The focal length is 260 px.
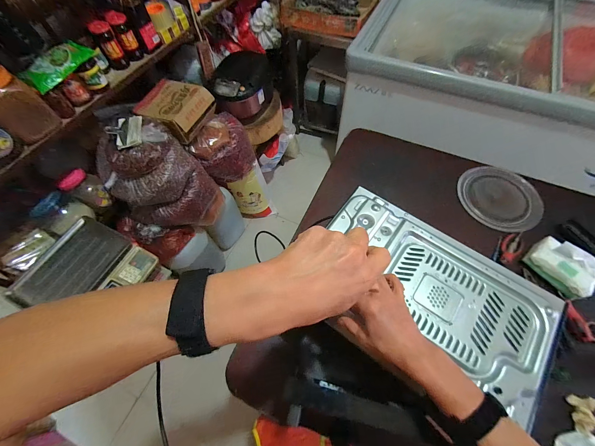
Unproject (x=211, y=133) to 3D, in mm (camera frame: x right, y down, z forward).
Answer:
(-375, -388, 1107)

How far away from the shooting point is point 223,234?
1.39 m

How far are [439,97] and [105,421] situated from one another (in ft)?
6.87

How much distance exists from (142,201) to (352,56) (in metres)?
1.09

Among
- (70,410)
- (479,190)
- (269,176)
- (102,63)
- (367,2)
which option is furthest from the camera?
(269,176)

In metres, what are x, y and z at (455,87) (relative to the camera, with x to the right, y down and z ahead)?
(0.706, -0.608, 1.142)

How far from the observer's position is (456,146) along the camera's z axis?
1.30 meters

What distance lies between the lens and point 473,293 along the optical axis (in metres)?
0.45

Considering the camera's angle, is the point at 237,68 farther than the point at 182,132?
Yes

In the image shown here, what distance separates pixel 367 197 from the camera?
21.90 inches

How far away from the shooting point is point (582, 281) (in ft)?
2.08

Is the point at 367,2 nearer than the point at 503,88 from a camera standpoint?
No

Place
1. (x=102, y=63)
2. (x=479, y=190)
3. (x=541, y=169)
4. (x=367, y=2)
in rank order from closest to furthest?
(x=479, y=190) < (x=102, y=63) < (x=541, y=169) < (x=367, y=2)

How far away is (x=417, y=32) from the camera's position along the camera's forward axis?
5.692 ft

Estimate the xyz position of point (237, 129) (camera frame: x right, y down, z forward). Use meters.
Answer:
(-0.279, -0.434, 1.186)

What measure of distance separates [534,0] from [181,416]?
9.588 ft

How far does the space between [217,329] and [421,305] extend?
1.264ft

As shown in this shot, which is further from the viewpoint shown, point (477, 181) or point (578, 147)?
point (578, 147)

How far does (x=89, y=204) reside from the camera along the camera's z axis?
1.04m

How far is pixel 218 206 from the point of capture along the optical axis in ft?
3.91

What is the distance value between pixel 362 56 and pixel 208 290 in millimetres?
1294

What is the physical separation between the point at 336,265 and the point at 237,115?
1222 mm

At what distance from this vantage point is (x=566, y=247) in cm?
64.7
